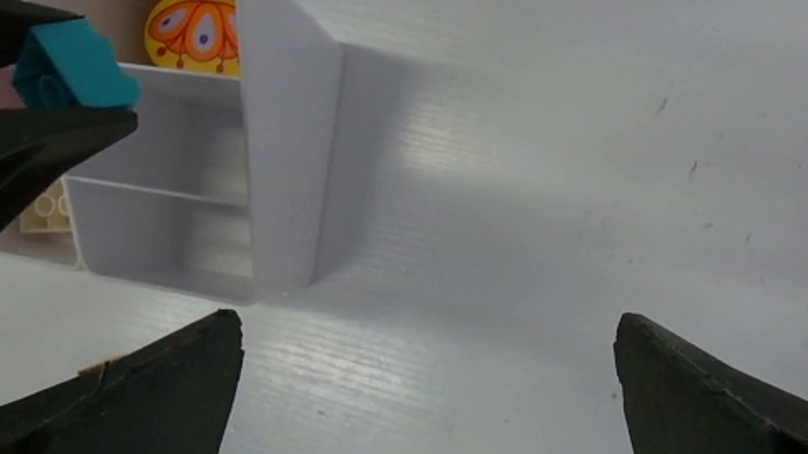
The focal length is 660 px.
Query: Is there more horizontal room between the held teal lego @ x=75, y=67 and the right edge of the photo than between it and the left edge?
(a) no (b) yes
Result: (b)
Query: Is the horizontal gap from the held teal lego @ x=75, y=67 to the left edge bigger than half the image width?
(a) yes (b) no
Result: (b)
